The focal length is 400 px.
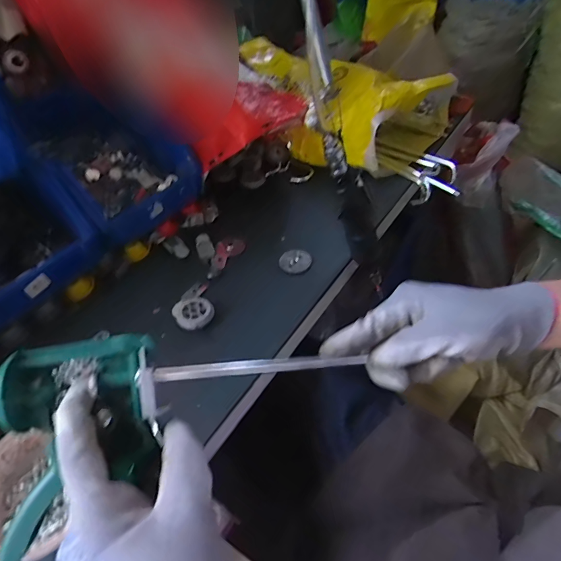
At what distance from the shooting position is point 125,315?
554 millimetres

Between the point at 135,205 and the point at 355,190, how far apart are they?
33.0 centimetres

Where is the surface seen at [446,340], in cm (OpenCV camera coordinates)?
(11.7, 4.3, 28.1)

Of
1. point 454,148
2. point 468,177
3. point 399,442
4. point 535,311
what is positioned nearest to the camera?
point 535,311

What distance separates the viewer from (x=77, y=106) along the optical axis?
79.6 cm

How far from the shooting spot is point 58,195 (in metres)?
0.527

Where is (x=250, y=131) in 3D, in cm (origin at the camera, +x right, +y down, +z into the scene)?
(-4.8, -23.7, 63.5)

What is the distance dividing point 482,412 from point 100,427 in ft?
2.789

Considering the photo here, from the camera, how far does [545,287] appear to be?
331 mm

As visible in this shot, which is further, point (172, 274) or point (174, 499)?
point (172, 274)

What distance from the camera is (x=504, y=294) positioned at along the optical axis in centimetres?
31.5

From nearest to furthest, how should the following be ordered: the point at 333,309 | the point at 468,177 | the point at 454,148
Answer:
the point at 333,309 → the point at 468,177 → the point at 454,148

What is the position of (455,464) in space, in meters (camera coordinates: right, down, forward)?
(0.209, 0.220, 0.477)

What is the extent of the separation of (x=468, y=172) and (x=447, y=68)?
1182mm

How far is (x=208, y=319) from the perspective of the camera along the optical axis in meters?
0.506

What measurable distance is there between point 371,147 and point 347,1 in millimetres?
1853

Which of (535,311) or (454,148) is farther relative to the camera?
(454,148)

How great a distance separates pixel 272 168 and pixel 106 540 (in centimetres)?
71.9

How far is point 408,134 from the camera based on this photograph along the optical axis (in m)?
0.855

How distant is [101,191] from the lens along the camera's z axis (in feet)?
2.260

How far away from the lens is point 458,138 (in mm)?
1136

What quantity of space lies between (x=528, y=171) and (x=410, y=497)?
1.113 meters

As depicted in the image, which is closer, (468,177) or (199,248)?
(199,248)
